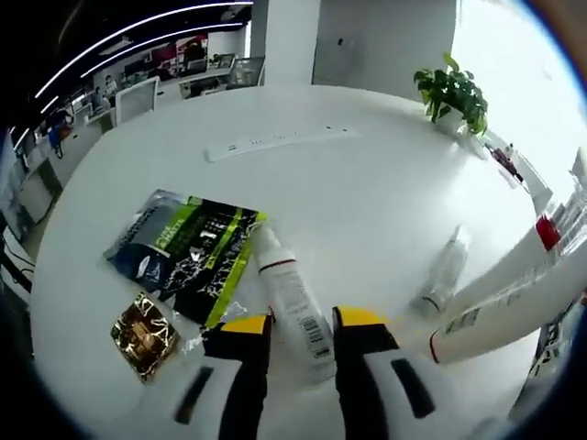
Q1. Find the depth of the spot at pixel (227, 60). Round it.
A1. The camera is separated from the spot at pixel (227, 60) by 94 inches.

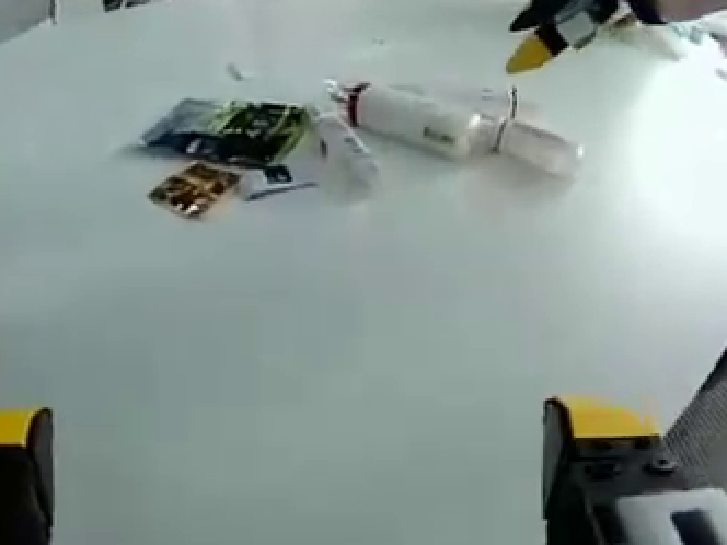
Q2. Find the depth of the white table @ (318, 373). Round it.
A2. The camera is separated from the white table @ (318, 373) by 10 inches.

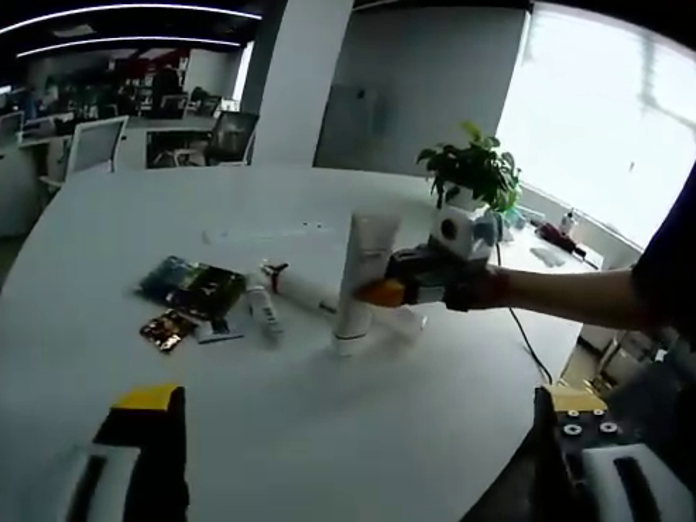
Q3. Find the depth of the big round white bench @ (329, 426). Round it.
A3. The camera is separated from the big round white bench @ (329, 426) by 11 inches.

